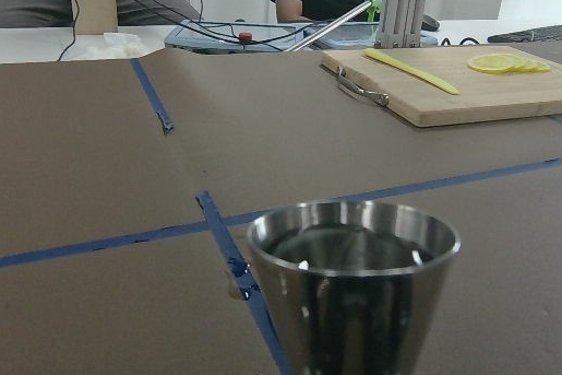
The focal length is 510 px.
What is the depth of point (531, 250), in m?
0.321
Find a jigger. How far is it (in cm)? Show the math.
Pixel: (383, 250)
Edge pixels: (265, 299), (435, 299)
Size in the image = 435 - 265 = 170 px
Real size ≈ 4.2 cm
Distance = focal length · real size / size in the image = 510 · 4.2 / 170 = 12.6 cm
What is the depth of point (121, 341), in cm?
23.1
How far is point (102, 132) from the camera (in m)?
0.438
